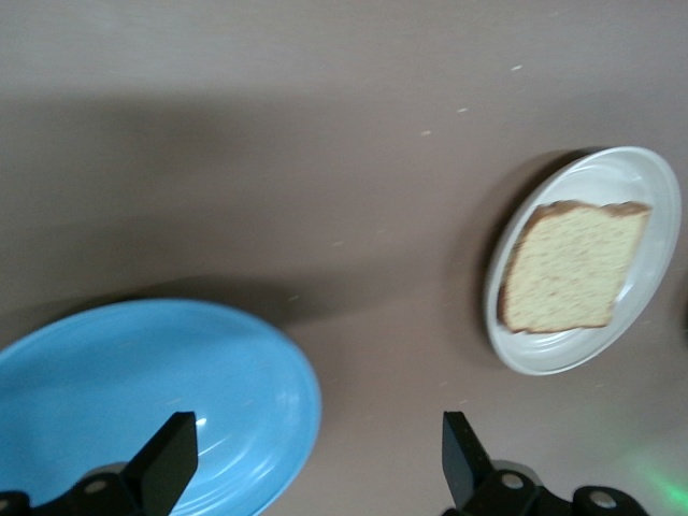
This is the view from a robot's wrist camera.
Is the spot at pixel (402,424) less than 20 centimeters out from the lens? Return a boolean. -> false
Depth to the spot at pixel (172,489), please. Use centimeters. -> 12.9 centimeters
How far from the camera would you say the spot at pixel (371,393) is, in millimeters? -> 330 millimeters
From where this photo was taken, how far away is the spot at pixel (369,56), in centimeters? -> 23.1 centimeters
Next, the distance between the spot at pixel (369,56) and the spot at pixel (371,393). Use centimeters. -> 24.0 centimeters
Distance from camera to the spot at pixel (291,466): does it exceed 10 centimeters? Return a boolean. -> true
